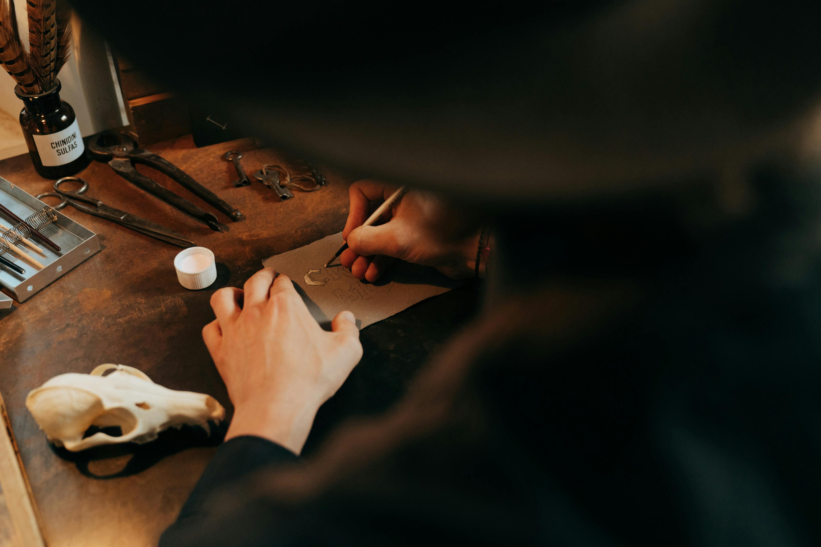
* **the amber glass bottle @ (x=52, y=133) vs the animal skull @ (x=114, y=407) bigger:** the animal skull
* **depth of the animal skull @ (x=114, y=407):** 51.1 centimetres
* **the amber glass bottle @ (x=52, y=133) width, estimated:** 5.3 centimetres
